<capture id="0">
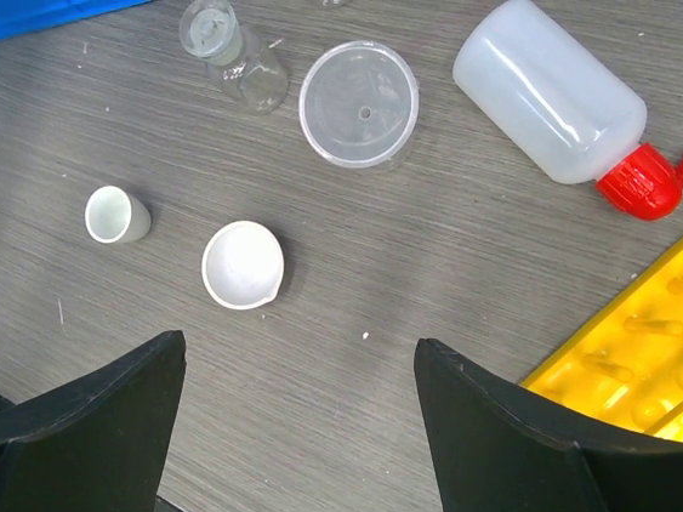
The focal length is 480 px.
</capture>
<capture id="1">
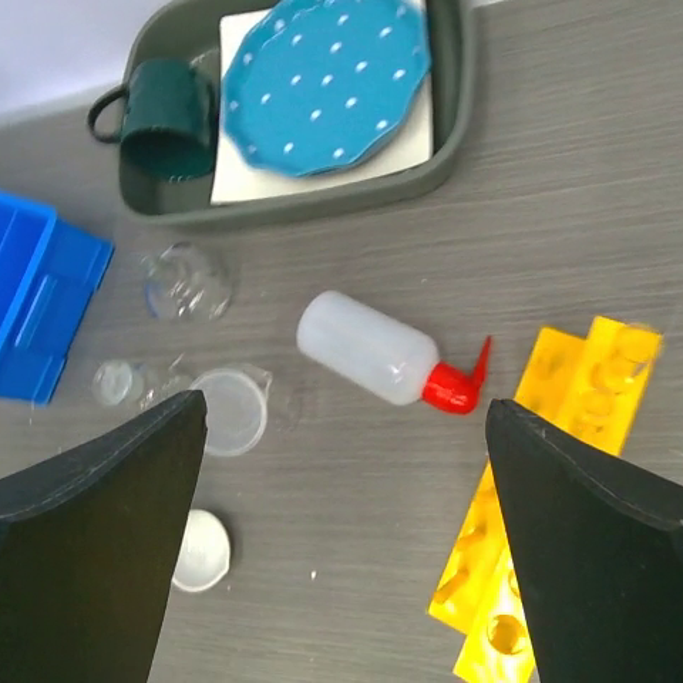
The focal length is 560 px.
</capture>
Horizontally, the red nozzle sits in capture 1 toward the right.
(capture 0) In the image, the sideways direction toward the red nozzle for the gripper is right.
